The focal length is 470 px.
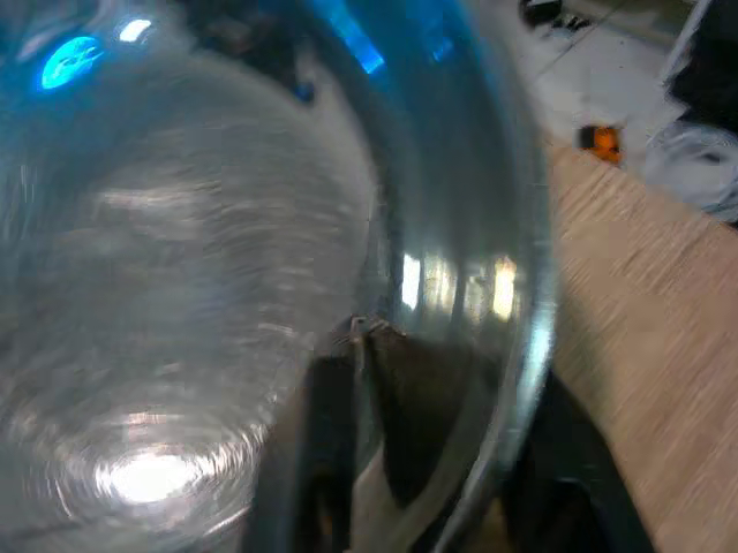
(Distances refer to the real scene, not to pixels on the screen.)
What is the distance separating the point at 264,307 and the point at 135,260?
0.125ft

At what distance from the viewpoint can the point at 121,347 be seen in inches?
4.73

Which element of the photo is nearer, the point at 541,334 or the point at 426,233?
the point at 541,334

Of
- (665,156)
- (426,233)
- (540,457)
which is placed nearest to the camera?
(540,457)

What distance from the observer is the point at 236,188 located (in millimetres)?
130

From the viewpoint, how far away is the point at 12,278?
0.417ft

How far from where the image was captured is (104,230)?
0.417 feet

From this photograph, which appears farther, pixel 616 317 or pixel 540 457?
pixel 616 317

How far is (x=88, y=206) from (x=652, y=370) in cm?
16.3

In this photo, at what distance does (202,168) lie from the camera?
13.1 centimetres

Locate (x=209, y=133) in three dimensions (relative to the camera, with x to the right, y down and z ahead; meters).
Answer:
(-0.047, -0.040, 0.134)

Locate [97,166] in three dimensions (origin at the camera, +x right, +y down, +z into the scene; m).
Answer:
(-0.078, -0.030, 0.132)

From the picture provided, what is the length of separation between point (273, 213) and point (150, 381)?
0.176ft

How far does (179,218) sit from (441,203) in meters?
0.07

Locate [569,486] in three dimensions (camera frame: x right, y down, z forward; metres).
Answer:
(0.027, 0.029, 0.062)

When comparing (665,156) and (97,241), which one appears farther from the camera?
(665,156)

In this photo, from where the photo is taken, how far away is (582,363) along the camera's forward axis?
12.4 cm

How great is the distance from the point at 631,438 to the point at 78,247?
154 millimetres

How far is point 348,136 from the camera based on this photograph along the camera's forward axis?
0.13 m

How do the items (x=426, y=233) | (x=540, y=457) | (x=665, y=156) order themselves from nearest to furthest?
1. (x=540, y=457)
2. (x=426, y=233)
3. (x=665, y=156)

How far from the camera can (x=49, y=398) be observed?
0.383ft

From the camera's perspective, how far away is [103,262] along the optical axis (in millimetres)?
126

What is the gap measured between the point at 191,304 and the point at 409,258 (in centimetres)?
5.9
